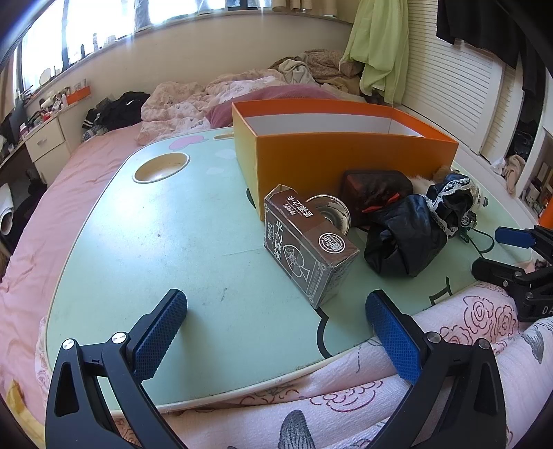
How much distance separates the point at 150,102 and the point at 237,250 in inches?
44.35

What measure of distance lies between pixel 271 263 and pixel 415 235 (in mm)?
90

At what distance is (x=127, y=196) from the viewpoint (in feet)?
0.64

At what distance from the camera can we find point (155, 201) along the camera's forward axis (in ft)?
0.61

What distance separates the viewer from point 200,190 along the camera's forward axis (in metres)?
0.19

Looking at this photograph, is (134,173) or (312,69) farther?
(312,69)

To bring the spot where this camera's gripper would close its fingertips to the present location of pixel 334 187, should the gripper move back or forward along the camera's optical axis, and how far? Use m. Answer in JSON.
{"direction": "forward", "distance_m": 0.027}

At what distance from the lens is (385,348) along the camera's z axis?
0.08 meters

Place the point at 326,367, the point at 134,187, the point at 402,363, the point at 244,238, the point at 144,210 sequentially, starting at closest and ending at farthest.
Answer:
the point at 402,363 → the point at 326,367 → the point at 244,238 → the point at 144,210 → the point at 134,187

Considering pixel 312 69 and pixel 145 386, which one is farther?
pixel 312 69

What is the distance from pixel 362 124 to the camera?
0.25m

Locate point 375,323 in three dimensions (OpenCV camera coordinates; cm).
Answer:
(5.2, 4.7, 9.3)

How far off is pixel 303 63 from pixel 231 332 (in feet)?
4.52

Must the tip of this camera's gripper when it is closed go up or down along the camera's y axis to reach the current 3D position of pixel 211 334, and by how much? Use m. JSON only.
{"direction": "down", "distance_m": 0.020}

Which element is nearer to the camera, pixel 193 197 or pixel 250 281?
pixel 250 281

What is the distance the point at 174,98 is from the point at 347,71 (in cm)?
97.3

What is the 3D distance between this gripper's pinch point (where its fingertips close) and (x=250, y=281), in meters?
0.02

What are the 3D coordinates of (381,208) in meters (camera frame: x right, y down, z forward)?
(0.074, -0.016, 0.134)

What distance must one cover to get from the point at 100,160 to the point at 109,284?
33.71 inches

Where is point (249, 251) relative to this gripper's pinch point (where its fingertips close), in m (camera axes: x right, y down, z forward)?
(-0.016, -0.021, 0.011)

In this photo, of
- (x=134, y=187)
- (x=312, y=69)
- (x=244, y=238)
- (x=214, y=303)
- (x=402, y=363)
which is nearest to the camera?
(x=402, y=363)

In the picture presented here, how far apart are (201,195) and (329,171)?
0.12 metres

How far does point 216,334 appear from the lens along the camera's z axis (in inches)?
3.96

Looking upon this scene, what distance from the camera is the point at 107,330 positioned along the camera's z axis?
0.306 feet

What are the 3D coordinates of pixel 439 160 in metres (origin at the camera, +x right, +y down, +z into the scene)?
(0.169, -0.073, 0.161)

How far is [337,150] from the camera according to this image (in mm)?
135

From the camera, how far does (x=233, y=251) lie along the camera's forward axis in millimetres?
141
